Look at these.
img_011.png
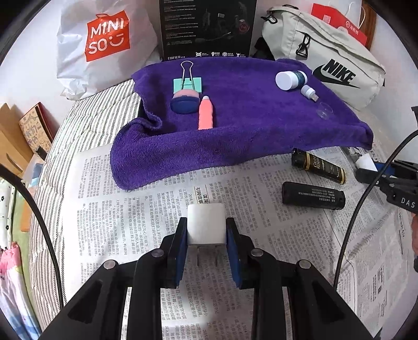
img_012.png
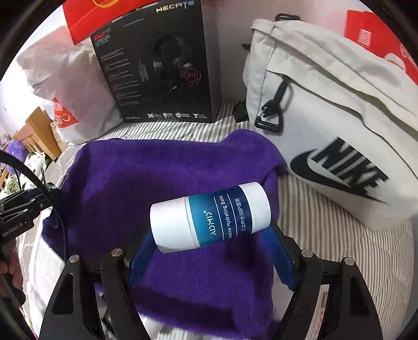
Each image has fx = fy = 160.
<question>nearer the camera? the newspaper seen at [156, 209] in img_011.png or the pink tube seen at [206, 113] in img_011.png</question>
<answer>The newspaper.</answer>
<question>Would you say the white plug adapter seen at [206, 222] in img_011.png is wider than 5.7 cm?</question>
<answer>No.</answer>
